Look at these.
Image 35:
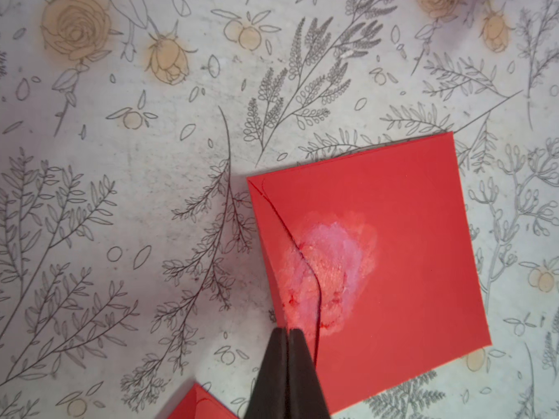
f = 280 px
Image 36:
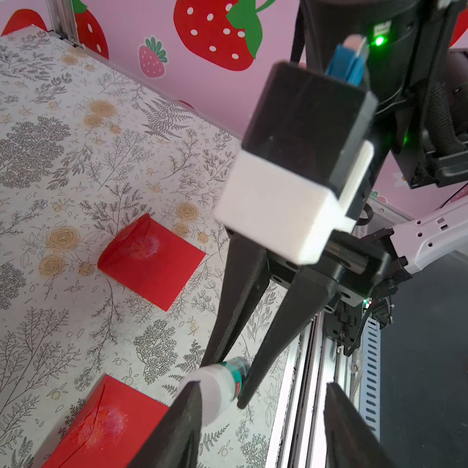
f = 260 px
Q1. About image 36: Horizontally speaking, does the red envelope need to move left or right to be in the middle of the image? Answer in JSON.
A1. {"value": "right"}

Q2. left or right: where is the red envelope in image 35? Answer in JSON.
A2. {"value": "right"}

